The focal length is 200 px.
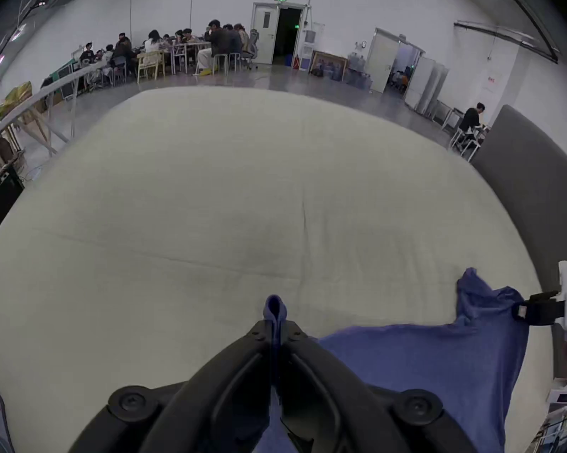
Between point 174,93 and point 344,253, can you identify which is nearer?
point 344,253

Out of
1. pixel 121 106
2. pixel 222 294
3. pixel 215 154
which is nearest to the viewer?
pixel 222 294

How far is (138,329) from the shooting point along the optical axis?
17.2 cm

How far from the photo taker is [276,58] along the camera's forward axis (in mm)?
5173

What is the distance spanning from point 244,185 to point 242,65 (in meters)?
5.583

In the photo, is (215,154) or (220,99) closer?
(215,154)

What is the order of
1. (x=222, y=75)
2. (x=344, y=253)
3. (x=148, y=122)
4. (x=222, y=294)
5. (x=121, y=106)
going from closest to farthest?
(x=222, y=294), (x=344, y=253), (x=148, y=122), (x=121, y=106), (x=222, y=75)

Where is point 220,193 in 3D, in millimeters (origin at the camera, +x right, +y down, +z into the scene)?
(-105, -56, 324)

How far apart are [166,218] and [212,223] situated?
0.075 m

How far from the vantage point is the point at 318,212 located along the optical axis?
33.1 centimetres

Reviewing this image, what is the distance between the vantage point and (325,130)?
1.859ft

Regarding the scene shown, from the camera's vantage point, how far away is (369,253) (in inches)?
11.59

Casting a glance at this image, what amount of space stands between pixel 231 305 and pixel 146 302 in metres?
0.107

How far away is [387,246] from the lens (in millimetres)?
310

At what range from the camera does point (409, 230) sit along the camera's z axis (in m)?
0.346

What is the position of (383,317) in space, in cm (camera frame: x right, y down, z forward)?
(13.5, 11.9, 23.0)

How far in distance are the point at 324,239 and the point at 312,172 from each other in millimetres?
170

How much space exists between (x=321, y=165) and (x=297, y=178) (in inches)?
3.36

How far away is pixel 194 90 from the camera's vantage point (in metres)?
0.751

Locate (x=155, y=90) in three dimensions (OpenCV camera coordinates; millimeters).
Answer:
(-656, -721, 758)

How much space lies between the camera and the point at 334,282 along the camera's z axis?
254 millimetres

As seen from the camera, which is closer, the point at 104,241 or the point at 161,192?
the point at 104,241

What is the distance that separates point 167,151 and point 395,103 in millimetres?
6572
